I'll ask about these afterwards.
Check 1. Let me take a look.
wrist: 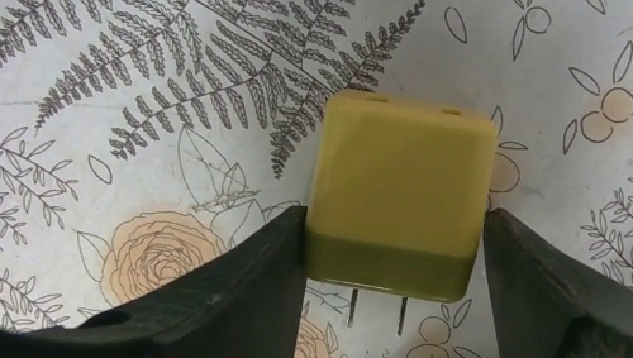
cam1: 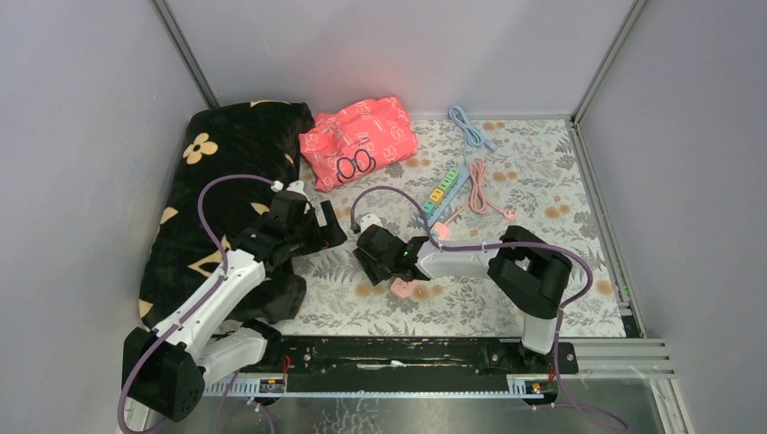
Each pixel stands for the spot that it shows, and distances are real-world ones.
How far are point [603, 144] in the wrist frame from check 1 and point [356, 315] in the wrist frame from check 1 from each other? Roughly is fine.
9 centimeters

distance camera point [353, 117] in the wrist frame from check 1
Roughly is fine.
12 centimeters

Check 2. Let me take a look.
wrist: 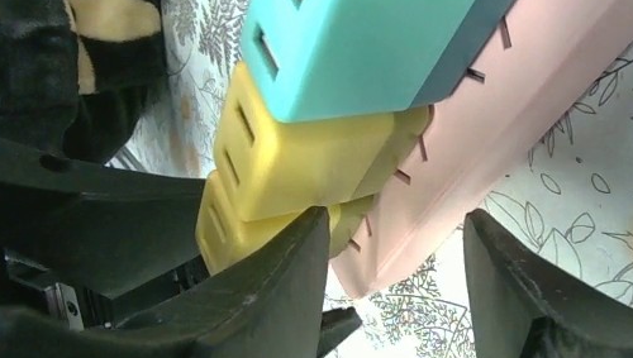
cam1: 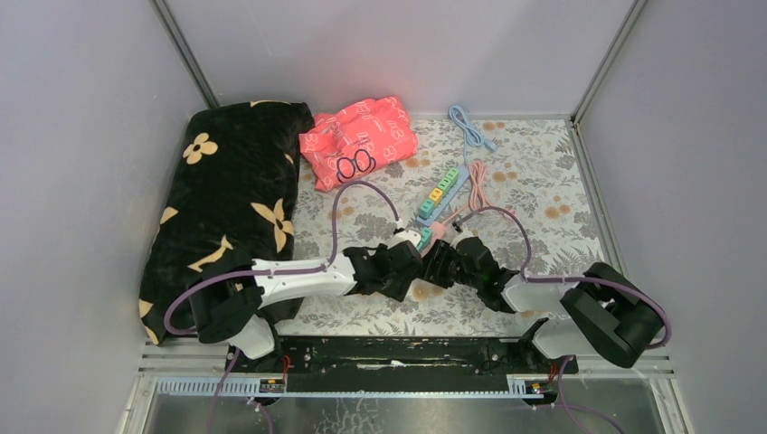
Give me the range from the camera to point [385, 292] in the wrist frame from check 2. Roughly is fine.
23 centimeters

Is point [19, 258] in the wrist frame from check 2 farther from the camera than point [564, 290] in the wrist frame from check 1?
yep

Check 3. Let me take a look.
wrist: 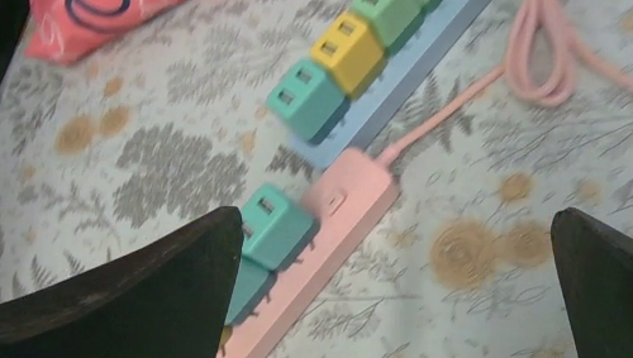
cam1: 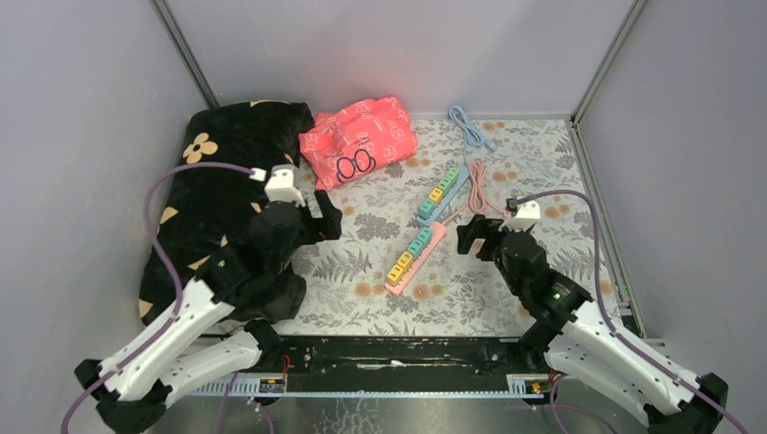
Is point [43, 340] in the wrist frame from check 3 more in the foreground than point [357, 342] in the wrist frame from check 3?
yep

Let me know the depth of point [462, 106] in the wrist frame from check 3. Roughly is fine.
38 centimeters

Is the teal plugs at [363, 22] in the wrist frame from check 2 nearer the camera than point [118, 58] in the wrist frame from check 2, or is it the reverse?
the teal plugs at [363, 22] in the wrist frame from check 2

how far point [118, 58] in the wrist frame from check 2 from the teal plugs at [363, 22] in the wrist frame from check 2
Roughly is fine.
34 centimeters

